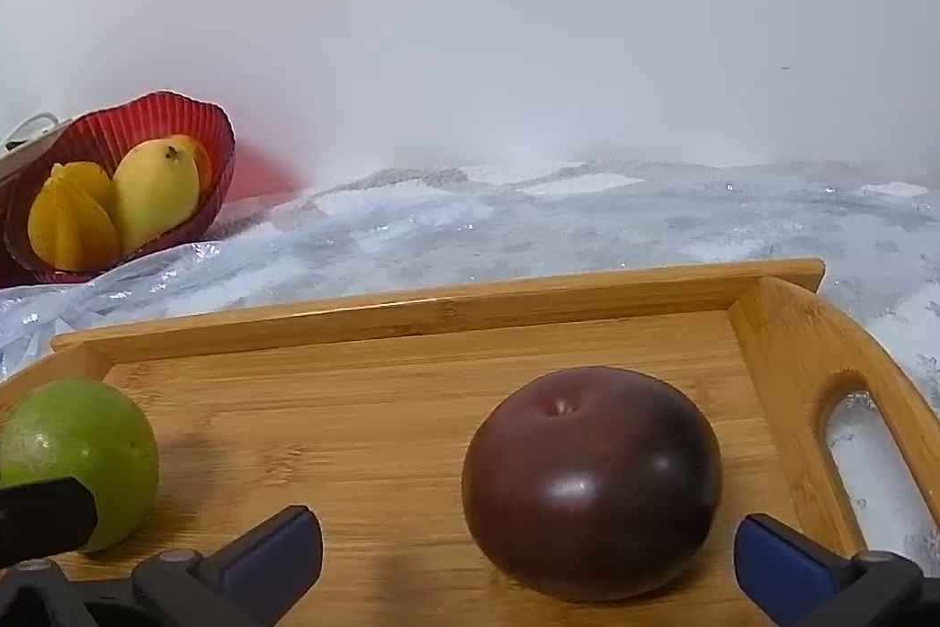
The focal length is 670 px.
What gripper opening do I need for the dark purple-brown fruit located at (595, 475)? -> Best guess: 2.5 in.
